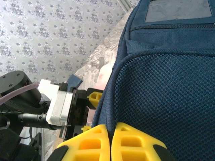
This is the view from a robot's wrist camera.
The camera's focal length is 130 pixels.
the point at (x=25, y=123) depth estimate (millimeters)	261
the point at (x=9, y=121) depth estimate (millimeters)	247
the point at (x=38, y=83) to the point at (x=19, y=84) straight line (millimeters)	34
more remote of the point at (x=42, y=125) and the point at (x=19, y=84)	point at (x=42, y=125)
the point at (x=143, y=107) distance from viewpoint (millimeters)	107
